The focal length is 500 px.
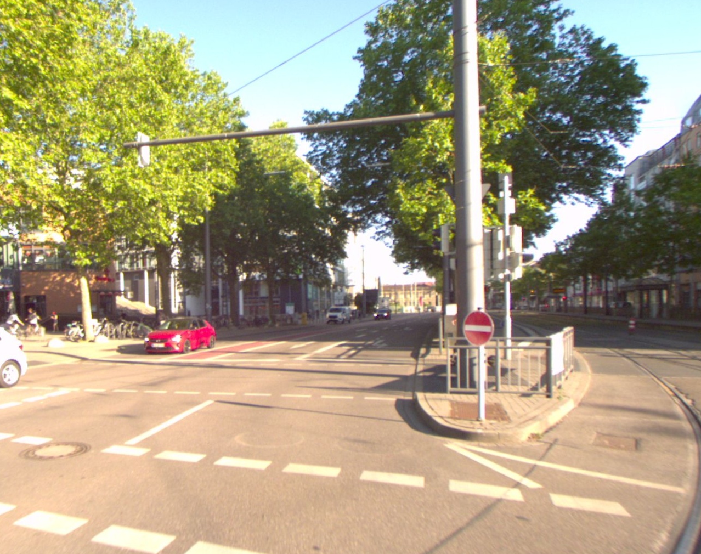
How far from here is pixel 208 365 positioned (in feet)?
50.9

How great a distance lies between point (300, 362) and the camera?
16.7m

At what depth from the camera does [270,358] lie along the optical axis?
18.3 m

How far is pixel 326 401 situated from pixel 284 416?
149cm

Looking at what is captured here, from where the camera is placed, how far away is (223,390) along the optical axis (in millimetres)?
9882

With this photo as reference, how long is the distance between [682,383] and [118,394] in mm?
12436

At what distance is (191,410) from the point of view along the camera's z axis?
26.0ft

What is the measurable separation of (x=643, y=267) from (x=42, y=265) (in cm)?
5763

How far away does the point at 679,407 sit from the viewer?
34.0 feet

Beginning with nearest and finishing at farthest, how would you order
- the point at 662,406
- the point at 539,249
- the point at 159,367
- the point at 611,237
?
the point at 662,406 → the point at 159,367 → the point at 611,237 → the point at 539,249

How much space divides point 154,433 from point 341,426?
2773 mm

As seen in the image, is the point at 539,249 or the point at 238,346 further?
the point at 539,249

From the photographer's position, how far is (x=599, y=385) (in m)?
12.7

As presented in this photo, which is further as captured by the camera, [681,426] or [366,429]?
[681,426]

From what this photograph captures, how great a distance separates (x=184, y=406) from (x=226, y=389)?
261 centimetres

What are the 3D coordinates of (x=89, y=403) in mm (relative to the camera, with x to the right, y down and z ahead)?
(-4898, 2355, 8330)

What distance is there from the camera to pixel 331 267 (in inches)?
2038

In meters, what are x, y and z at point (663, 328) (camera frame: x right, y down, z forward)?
(17.51, 3.32, 35.91)

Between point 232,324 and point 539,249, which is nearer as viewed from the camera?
point 232,324

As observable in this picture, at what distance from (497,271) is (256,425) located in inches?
378

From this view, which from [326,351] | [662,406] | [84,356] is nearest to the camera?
[662,406]

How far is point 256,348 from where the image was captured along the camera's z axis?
23917 millimetres

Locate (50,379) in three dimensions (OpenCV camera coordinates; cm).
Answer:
(-798, 268, 1157)
